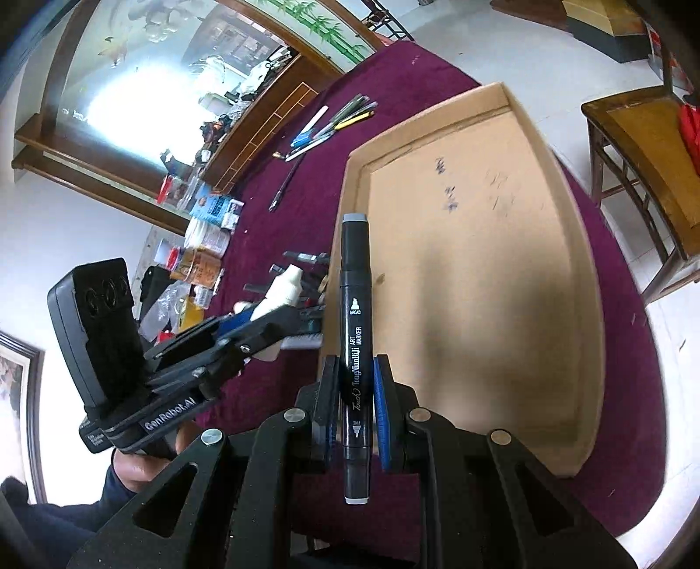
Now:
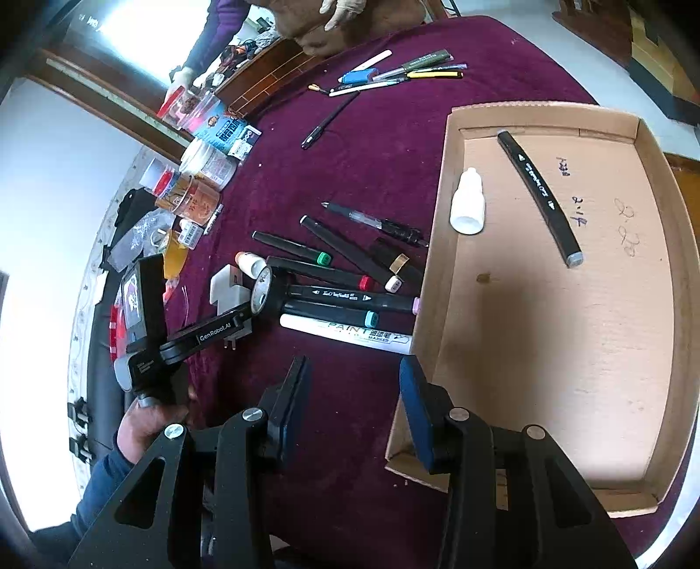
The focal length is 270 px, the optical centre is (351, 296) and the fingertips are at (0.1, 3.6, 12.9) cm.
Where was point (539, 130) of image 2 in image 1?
[422, 141]
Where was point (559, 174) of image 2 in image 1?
[436, 173]
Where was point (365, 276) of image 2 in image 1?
[307, 298]
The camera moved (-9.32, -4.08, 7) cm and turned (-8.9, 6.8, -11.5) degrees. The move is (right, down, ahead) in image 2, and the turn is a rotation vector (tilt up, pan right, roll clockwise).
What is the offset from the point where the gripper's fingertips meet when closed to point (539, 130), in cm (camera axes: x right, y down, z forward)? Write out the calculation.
In image 1: (422, 141)
Lens distortion: too large to triangulate
Depth by eye ≈ 17.1 cm
Right of the camera ≈ 17.7 cm
Down from the camera ≈ -15.7 cm
From the fingertips = (right, down, depth) - fingertips = (17.7, -15.7, 17.1) - (0.1, 3.6, 12.9) = (17.6, -19.3, 4.2) cm
Would closing now pinch that exact spot? no
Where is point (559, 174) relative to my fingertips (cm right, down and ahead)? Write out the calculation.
In image 1: (436, 173)
Lens distortion: too large to triangulate
Depth by eye ≈ 16.0 cm
Right of the camera ≈ 17.6 cm
Down from the camera ≈ -10.3 cm
From the fingertips = (right, down, depth) - fingertips = (17.6, -10.3, 16.0) - (0.1, 3.6, 12.9) = (17.5, -13.9, 3.1) cm
Would closing now pinch that exact spot? no
